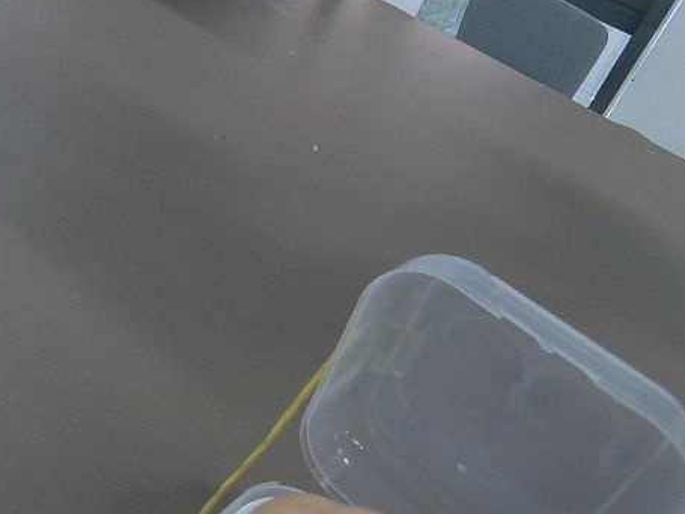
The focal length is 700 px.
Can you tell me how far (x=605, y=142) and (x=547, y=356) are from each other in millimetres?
859

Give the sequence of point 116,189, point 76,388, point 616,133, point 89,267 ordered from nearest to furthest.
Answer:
point 76,388 → point 89,267 → point 116,189 → point 616,133

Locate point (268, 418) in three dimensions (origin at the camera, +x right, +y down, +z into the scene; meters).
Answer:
(-0.034, 0.073, 0.317)

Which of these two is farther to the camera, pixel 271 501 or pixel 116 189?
pixel 116 189

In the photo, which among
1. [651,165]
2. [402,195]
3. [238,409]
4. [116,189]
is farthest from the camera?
[651,165]

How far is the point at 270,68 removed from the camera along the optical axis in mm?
716

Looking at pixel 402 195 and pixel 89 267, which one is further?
pixel 402 195

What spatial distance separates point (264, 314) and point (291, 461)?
99 millimetres

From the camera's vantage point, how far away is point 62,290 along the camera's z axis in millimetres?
331

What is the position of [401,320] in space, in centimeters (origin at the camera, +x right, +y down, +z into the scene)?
(1.9, 2.1, 23.5)

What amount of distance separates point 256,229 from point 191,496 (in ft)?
0.695

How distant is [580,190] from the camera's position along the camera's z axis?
773 mm

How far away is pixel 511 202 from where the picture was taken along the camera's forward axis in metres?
0.662

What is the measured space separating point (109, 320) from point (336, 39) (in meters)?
0.672

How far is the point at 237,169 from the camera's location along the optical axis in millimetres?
506

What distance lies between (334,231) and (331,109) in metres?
0.236

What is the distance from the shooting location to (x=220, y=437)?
295 millimetres

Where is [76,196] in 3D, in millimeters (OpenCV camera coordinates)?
(-155, -35, 399)

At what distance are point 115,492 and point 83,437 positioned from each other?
0.089ft

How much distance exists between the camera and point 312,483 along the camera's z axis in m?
0.295

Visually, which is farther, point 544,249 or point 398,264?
point 544,249

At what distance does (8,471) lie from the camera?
244 mm

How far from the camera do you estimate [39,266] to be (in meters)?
0.338
